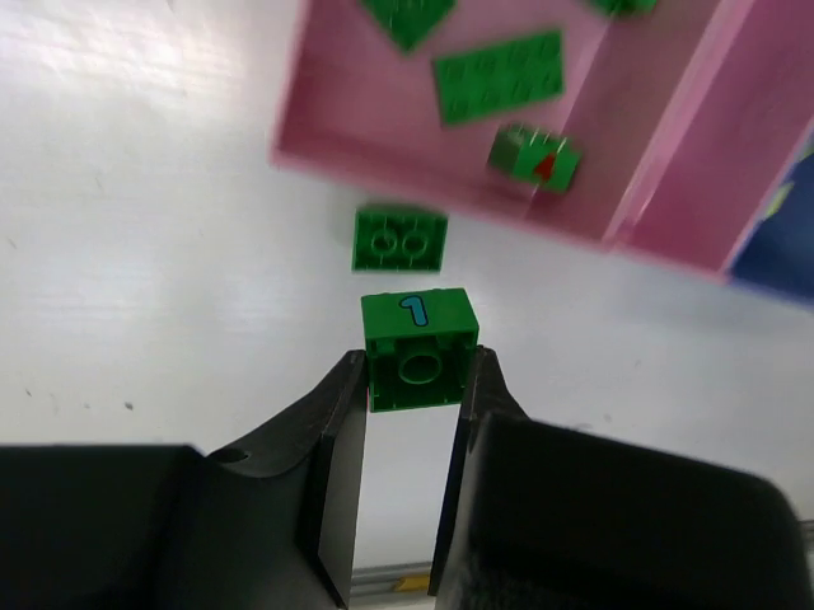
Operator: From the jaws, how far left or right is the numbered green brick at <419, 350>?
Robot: 0.9 centimetres right.
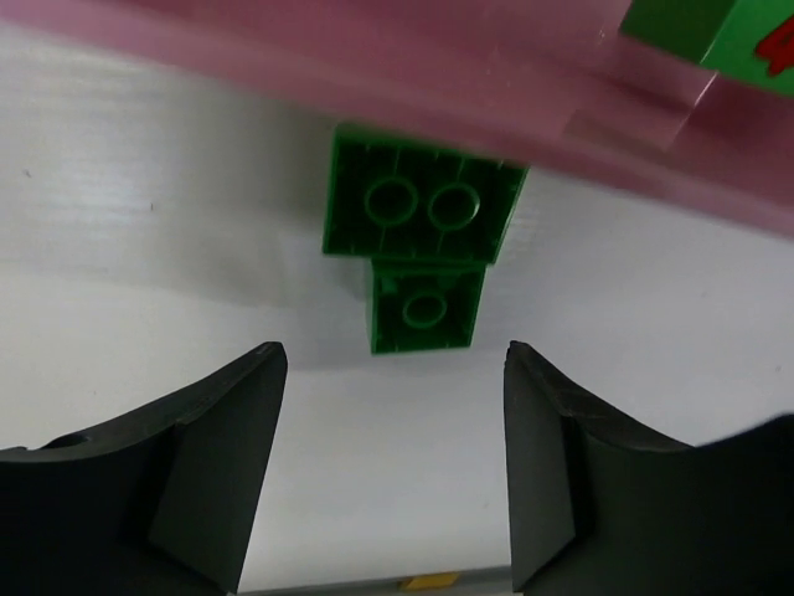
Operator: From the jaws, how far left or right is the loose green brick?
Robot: 1.3 centimetres right.
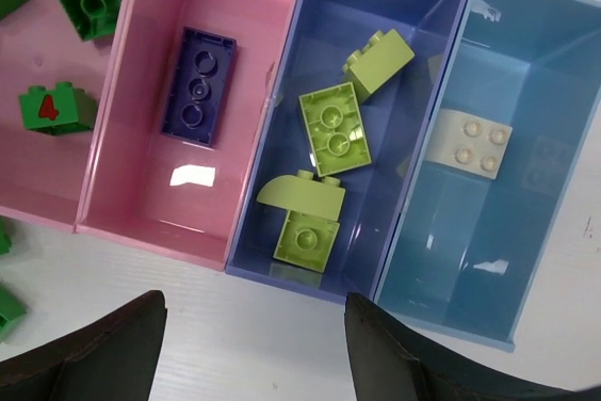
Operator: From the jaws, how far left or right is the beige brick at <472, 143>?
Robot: 12.4 centimetres right.
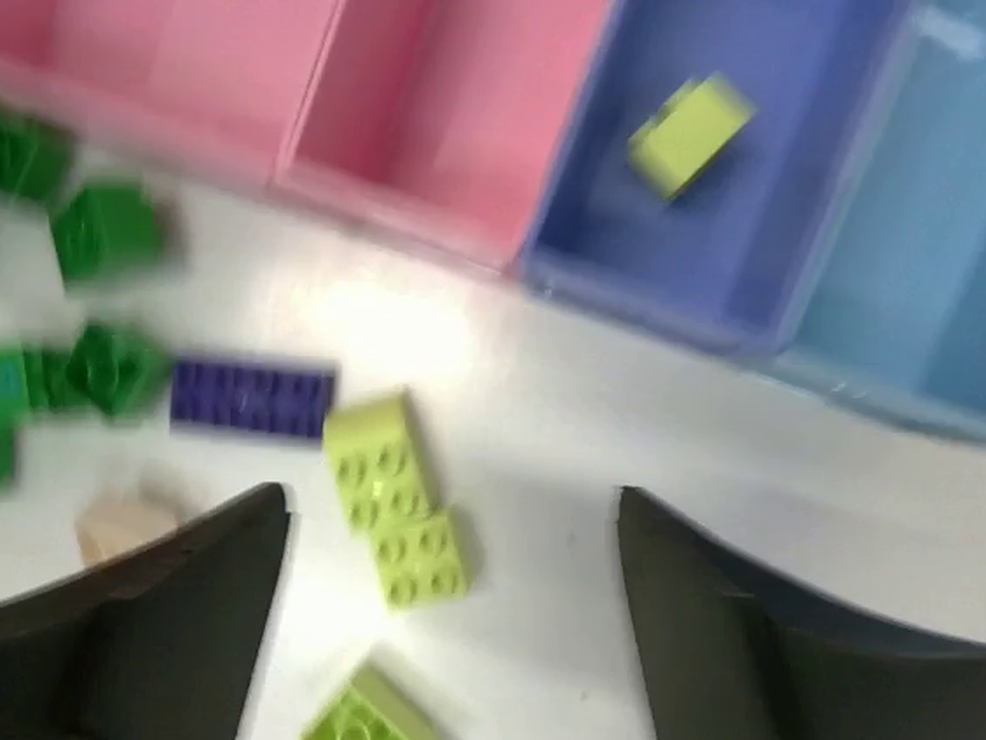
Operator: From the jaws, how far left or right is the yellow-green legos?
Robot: 2.4 centimetres left.
